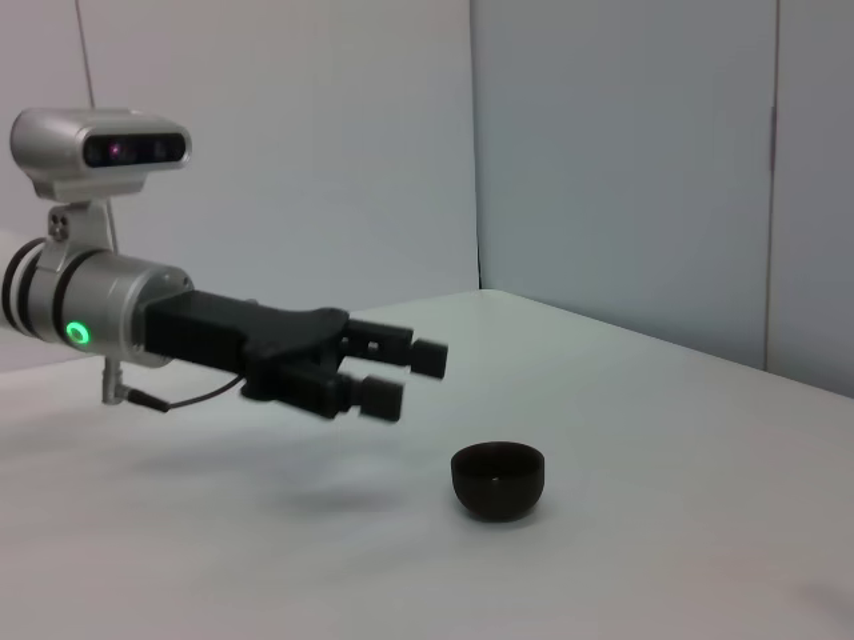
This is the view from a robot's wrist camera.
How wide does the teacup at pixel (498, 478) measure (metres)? 0.048 metres
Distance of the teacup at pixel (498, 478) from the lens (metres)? 0.454 metres
